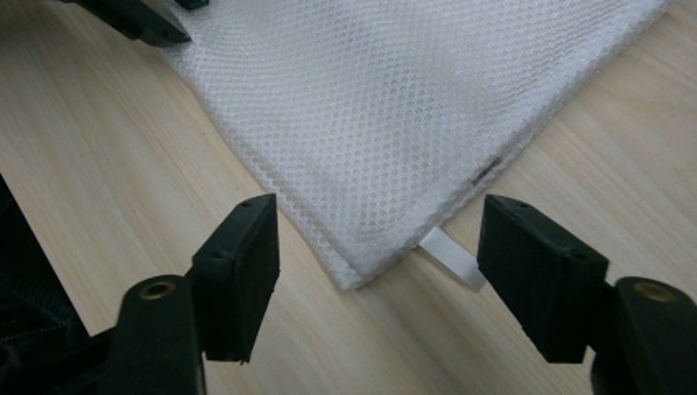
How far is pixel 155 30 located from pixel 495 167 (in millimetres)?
173

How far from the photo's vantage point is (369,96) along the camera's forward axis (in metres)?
0.169

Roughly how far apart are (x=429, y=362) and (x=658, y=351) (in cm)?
10.2

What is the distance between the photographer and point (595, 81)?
0.513ft

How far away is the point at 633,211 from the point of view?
0.144 metres

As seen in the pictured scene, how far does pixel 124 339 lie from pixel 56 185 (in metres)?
0.179

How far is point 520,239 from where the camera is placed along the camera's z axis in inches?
3.17

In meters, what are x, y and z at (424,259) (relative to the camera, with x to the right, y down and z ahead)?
(0.033, 0.026, 0.152)

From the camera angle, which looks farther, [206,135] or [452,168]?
[206,135]

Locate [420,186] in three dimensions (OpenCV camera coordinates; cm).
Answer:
(3.2, -0.5, 15.8)

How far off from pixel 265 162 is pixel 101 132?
3.78 inches

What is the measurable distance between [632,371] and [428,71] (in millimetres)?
143

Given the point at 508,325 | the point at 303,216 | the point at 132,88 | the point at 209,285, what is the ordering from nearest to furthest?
the point at 209,285 < the point at 508,325 < the point at 303,216 < the point at 132,88

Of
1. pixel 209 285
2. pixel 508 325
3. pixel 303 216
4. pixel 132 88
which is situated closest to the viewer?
pixel 209 285

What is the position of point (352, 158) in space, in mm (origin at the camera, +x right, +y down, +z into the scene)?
(2, -18, 164)

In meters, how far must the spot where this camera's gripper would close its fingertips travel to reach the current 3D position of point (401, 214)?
0.046

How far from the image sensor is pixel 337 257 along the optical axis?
0.157 metres

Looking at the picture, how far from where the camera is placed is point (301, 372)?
5.89 inches

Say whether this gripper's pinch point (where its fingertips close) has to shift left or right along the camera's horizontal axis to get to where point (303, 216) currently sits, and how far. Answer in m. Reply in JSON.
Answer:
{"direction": "left", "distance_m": 0.029}

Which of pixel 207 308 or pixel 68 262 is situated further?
pixel 68 262

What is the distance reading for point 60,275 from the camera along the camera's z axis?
175 mm

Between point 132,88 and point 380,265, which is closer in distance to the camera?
point 380,265

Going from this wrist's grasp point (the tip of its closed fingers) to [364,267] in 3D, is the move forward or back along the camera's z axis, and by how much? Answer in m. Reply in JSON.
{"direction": "forward", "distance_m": 0.042}

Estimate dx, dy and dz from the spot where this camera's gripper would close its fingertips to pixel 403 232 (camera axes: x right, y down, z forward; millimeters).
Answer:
(15, 9, 42)

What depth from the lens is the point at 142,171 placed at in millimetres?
181

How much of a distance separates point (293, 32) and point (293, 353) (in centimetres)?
15.5

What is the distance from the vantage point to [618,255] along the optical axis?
0.463ft
